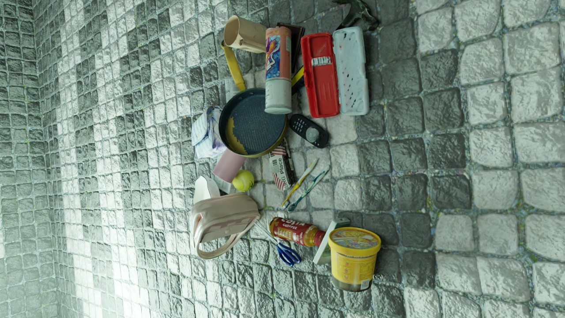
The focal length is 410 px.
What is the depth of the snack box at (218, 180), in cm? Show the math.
Edges: (217, 156), (231, 193)
Actual size: about 12.7 cm
Size in pixels = sqrt((231 - 217)^2 + (193 - 156)^2) = 40 px
Depth = focal length * actual size / size in pixels = 410 * 12.7 / 40 = 130.2 cm
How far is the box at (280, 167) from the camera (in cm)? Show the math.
Edges: (276, 147), (288, 189)
Actual size: about 12.2 cm
Size in pixels = sqrt((288 - 276)^2 + (189 - 147)^2) = 44 px
Depth = focal length * actual size / size in pixels = 410 * 12.2 / 44 = 113.7 cm
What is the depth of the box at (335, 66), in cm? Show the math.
Edges: (335, 31), (335, 116)
Actual size: about 20.1 cm
Size in pixels = 116 - 31 = 85 px
Depth = focal length * actual size / size in pixels = 410 * 20.1 / 85 = 97.0 cm
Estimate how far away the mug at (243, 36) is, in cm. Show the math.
Edges: (224, 29), (265, 38)
Actual size: about 11.7 cm
Size in pixels = sqrt((265 - 224)^2 + (38 - 29)^2) = 42 px
Depth = focal length * actual size / size in pixels = 410 * 11.7 / 42 = 114.2 cm
